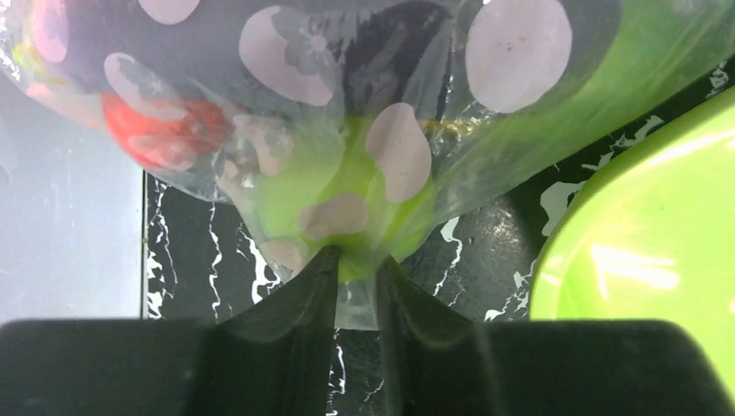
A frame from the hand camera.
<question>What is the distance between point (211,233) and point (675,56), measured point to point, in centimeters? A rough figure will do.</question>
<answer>27cm or so.</answer>
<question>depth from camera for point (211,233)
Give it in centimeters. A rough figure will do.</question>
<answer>Maybe 26cm.</answer>
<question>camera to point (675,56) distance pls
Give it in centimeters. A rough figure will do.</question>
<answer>Roughly 15cm.</answer>
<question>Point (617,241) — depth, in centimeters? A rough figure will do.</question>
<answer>Its depth is about 19cm.</answer>
